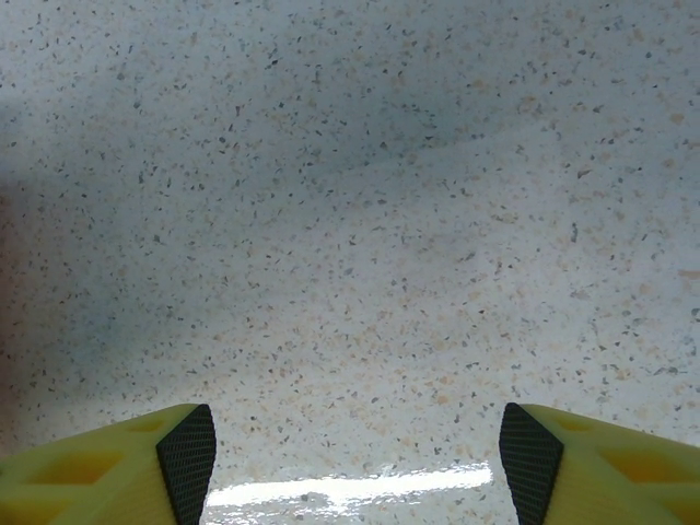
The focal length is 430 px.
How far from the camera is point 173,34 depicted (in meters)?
0.21

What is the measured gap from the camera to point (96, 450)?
70mm

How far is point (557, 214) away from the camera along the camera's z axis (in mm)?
175

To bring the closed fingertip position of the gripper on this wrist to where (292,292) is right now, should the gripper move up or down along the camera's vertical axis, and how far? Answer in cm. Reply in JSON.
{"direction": "up", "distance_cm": 2.3}

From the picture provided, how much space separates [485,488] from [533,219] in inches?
4.62

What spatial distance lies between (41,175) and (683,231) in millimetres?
304

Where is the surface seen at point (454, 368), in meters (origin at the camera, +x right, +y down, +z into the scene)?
(0.045, 0.044, 0.185)

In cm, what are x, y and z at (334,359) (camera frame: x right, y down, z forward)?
(-0.8, 4.2, 19.6)

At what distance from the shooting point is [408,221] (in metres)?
0.19

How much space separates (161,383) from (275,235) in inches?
3.78

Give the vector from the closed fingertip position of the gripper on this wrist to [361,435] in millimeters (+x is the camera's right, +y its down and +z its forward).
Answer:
(3, 42, 102)

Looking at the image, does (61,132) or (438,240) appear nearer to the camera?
(438,240)

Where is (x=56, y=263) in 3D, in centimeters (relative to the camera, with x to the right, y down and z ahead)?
(-15.7, -0.2, 22.6)

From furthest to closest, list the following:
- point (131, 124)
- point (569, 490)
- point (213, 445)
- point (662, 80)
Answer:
1. point (131, 124)
2. point (662, 80)
3. point (213, 445)
4. point (569, 490)

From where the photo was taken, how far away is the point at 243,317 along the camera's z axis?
205mm

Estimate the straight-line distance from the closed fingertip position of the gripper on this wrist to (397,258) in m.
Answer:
0.10

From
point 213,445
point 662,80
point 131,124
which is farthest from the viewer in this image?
point 131,124

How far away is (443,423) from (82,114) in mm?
235

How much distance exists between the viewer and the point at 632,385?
0.17m

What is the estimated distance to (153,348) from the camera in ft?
0.70

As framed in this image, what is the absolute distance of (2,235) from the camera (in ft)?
0.76

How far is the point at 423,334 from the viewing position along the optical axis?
0.19 metres

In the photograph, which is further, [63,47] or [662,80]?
[63,47]

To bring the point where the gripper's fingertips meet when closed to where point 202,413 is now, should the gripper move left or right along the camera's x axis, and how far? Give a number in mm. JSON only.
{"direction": "left", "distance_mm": 32}

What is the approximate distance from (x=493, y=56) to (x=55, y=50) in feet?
0.72

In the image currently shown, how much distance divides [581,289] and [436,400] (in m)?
0.08

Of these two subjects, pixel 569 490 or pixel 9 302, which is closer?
pixel 569 490
